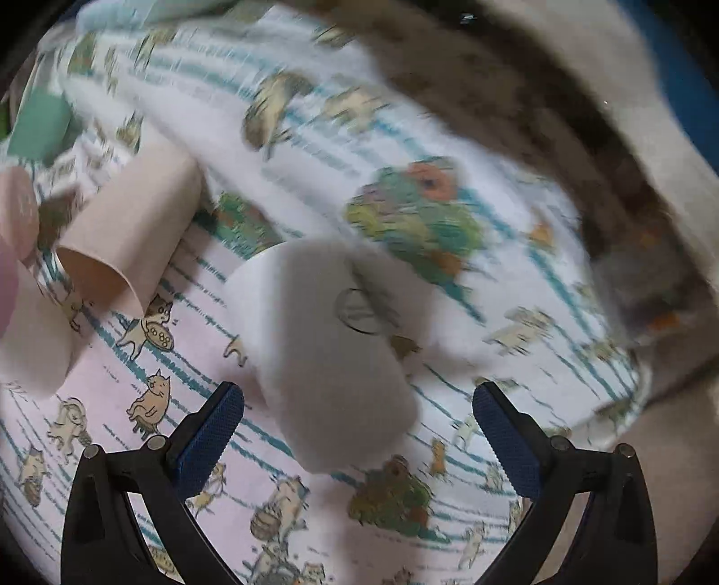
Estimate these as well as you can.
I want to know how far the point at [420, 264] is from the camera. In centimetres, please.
14.8 cm.

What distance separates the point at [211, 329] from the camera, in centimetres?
16.0 cm.

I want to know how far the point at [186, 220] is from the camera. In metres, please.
0.147 m.

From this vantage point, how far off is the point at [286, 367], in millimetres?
119 mm.

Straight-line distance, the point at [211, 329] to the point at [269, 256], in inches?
3.1 in.

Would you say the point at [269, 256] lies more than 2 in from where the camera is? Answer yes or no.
Yes.

